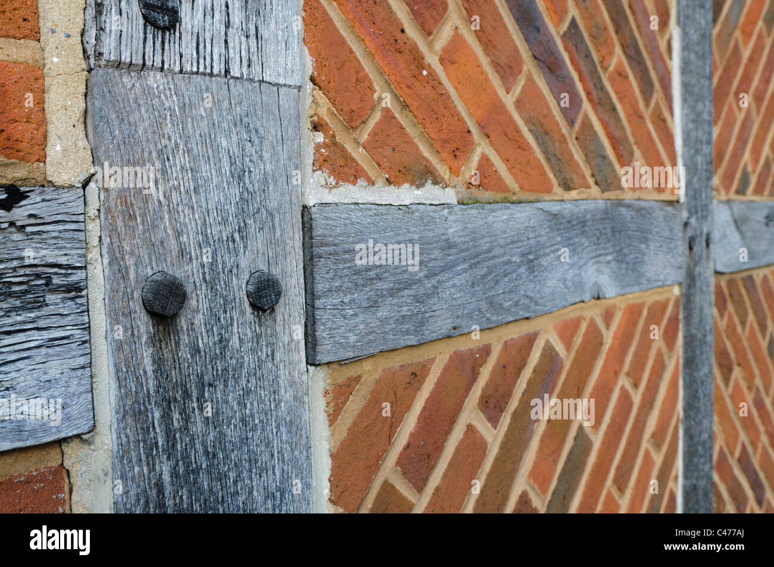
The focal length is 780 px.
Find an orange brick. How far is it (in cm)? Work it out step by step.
Pixel: (568, 392)
Edges: (537, 488), (596, 324)
Size in pixels = sqrt((596 - 537)^2 + (488 - 324)^2) = 174 px
Actual size: about 19.8 cm
Distance from the camera = focal length * actual size / size in pixels = 780 * 19.8 / 174 = 88.8 cm
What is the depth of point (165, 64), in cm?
54.0
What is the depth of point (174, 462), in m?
0.550
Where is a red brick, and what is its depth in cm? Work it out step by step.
Pixel: (518, 433)
Edges: (485, 510), (552, 345)
Size in pixels = sqrt((552 - 485)^2 + (510 - 345)^2) = 178 px
Actual size: about 18.7 cm
Distance from the camera = focal length * actual size / size in pixels = 780 * 18.7 / 178 = 81.9 cm
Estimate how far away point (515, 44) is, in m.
0.793
